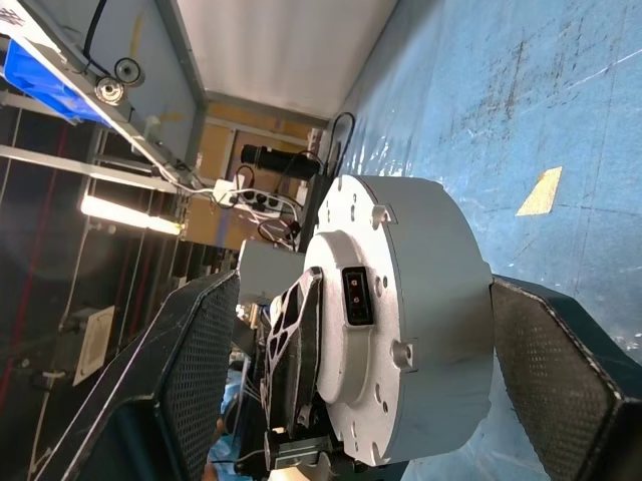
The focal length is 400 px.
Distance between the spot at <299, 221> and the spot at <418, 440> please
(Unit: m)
0.932
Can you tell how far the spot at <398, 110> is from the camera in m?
0.538
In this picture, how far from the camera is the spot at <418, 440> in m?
0.098
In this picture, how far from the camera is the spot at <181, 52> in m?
0.871
